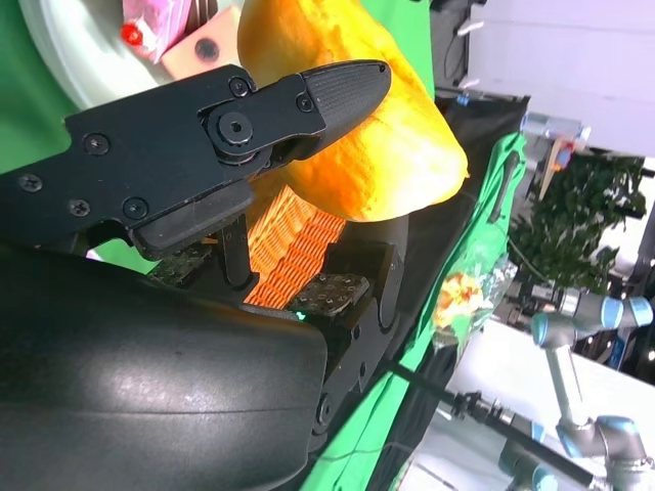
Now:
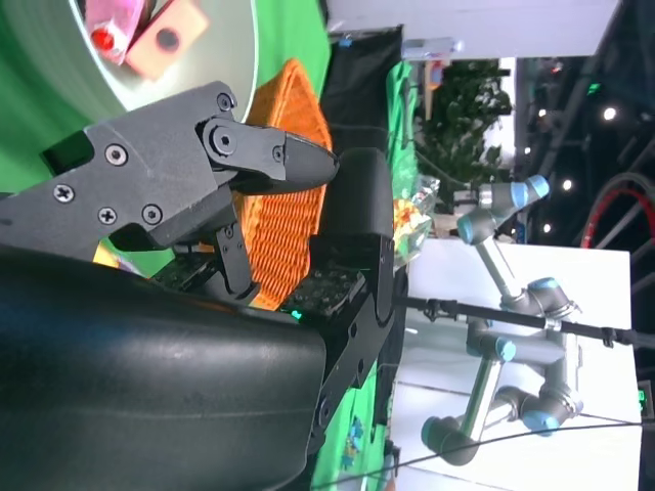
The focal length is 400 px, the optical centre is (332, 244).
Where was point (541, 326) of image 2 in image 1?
[586, 483]
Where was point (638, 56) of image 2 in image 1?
out of view
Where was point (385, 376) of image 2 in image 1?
[392, 458]
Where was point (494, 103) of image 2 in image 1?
[625, 202]
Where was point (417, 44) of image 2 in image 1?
[539, 119]
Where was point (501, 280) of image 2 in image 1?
[566, 400]
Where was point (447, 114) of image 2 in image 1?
[566, 198]
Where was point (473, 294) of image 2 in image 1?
[529, 401]
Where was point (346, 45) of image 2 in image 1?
[463, 103]
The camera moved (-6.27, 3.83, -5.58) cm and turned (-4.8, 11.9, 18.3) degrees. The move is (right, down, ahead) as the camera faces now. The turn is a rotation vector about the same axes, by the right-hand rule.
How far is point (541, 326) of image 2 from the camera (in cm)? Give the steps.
In image 1: (586, 483)
Lens distortion: small
Corrected for the turn = (586, 483) rotated by (4.8, -11.9, -18.3) degrees = (523, 352)
Parallax in y = 352 - 326 = 26 px
Pixels from centre = 352 - 244 = 108 px
Depth = (focal length · move down - pixels from centre · move ahead) / parallax = (400 · 3.83 - 108 · (-5.58)) / 26 = (1532 - (-602.64)) / 26 = 2134.64 / 26 = 82.1 cm
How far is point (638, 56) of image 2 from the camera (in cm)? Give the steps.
In image 1: out of view, so can't triangulate
Depth ≈ 364.2 cm
